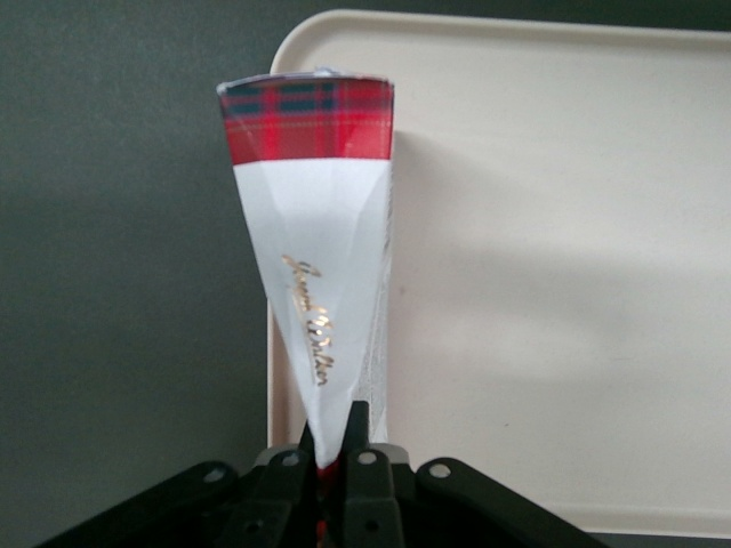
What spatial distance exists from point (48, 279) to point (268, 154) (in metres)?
0.188

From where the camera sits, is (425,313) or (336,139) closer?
(336,139)

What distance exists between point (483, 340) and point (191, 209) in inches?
6.62

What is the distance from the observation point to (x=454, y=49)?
20.9 cm

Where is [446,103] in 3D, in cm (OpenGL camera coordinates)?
(3.8, 8.6, -21.4)

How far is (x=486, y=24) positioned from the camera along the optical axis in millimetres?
204

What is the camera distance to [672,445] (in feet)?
0.839

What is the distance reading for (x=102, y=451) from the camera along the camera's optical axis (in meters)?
0.254

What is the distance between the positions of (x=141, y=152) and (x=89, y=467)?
7.24 inches

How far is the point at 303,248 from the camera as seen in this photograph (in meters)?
0.117

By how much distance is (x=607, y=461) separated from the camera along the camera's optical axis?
0.845ft

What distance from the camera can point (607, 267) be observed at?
0.763 feet

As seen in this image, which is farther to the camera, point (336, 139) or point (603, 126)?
point (603, 126)

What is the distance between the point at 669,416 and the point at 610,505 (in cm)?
6.4

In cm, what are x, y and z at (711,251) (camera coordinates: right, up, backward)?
(18.0, 1.5, -23.1)

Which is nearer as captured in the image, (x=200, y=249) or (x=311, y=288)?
(x=311, y=288)

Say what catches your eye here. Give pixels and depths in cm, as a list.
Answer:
- red cookie box (315, 240): 11.7 cm

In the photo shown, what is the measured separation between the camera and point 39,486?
0.260 meters
